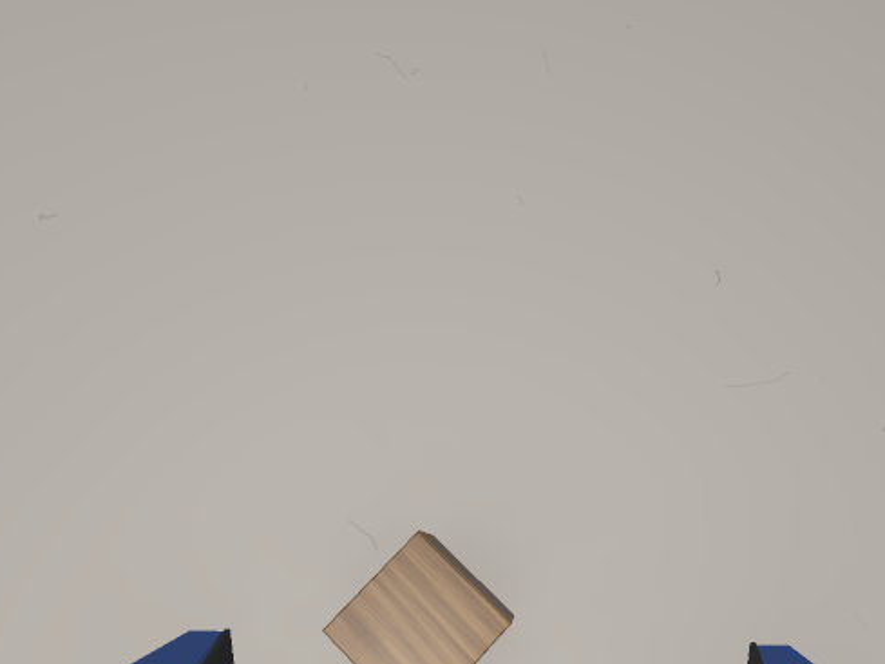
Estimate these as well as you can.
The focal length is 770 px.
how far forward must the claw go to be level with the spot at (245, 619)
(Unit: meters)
Looks like 0.016 m.
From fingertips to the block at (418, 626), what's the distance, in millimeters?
My estimate: 16 mm.
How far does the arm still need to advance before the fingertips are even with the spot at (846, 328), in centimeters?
5.5 cm in the pointing direction.
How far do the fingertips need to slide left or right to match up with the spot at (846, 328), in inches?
About 3.2 in to the right.
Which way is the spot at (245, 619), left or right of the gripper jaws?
I'd say left.
